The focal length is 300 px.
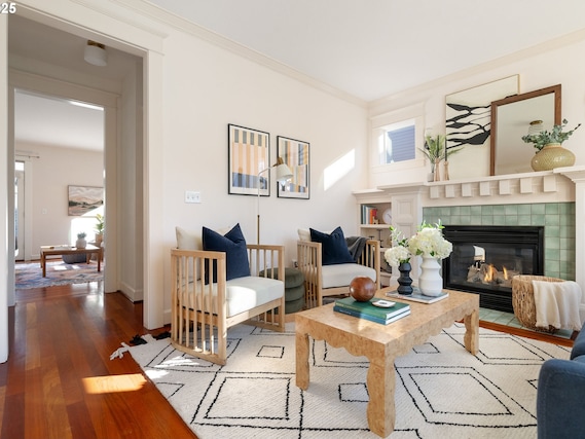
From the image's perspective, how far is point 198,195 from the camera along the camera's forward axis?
2.87m

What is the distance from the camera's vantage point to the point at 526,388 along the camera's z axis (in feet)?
5.21

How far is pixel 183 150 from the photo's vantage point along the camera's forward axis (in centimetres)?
277

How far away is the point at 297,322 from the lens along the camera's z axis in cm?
161

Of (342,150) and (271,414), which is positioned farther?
(342,150)

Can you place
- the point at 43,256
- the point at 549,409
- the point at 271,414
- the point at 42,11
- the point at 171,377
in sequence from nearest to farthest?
1. the point at 549,409
2. the point at 271,414
3. the point at 171,377
4. the point at 42,11
5. the point at 43,256

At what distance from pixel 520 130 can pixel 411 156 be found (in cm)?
125

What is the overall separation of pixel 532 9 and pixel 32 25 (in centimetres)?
432

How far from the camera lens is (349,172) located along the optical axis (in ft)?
14.3

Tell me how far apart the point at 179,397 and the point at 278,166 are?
2142mm

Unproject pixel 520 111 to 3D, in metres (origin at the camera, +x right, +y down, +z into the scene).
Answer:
(2.39, -1.13, 3.13)

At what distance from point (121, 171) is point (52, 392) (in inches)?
110

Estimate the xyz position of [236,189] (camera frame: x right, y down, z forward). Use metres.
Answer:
(-0.57, -0.30, 3.13)

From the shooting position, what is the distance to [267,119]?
135 inches

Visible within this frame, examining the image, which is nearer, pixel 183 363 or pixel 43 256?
pixel 183 363

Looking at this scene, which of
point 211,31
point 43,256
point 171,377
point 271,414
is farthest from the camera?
point 43,256

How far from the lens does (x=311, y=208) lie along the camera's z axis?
152 inches

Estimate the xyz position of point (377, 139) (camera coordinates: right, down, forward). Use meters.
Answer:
(1.27, -1.19, 4.50)

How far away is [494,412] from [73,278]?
5.57 meters

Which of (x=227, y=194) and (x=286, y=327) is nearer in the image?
(x=286, y=327)

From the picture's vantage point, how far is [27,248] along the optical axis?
681 cm

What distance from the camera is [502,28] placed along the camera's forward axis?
2.77 meters

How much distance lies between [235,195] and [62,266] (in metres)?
5.04
